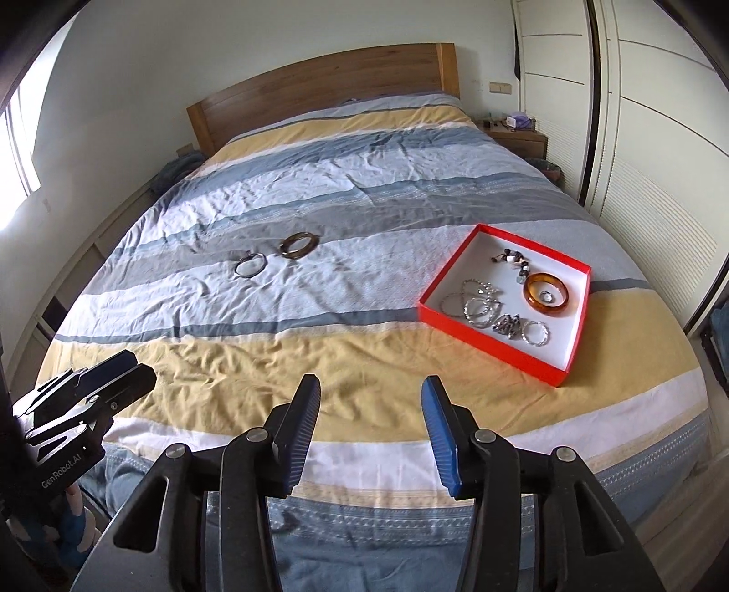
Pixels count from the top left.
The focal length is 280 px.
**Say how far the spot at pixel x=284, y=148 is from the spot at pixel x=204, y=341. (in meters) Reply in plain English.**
The distance of the spot at pixel x=284, y=148 from the spot at pixel x=204, y=341 is about 1.159 m.

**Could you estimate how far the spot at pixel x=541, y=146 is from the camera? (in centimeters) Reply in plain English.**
From the viewpoint of this photo, the spot at pixel x=541, y=146 is 129.6 cm away.

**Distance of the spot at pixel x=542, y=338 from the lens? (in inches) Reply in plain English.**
Measured from the camera, the spot at pixel x=542, y=338 is 12.5 in away.

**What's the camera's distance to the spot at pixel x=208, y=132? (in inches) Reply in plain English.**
The camera is separated from the spot at pixel x=208, y=132 by 57.7 in.

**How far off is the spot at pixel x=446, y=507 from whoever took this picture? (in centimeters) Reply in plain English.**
From the viewpoint of this photo, the spot at pixel x=446, y=507 is 20.7 cm away.

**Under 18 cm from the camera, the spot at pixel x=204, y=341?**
no

